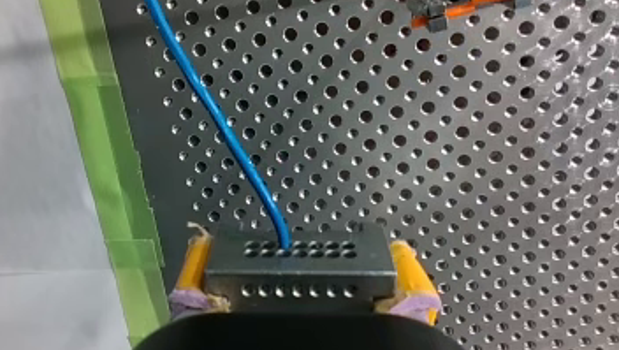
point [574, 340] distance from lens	41 cm
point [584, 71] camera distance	33 cm
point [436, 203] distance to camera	37 cm
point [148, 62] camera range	35 cm
